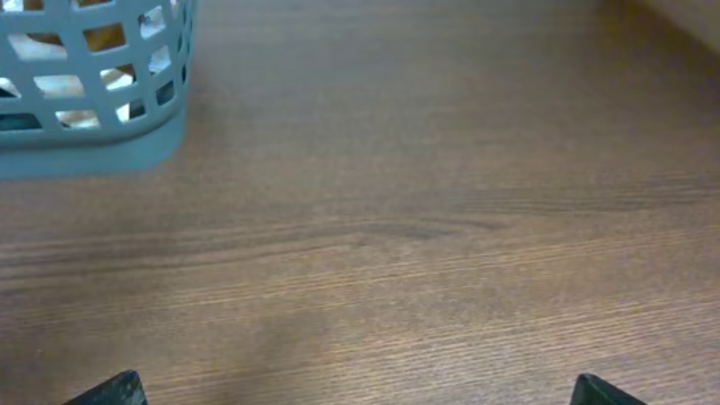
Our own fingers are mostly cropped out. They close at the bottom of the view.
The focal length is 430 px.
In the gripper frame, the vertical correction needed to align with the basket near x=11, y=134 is 2.3 cm up.
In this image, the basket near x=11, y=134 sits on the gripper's left.
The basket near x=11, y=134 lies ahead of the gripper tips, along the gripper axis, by 18.0 cm.
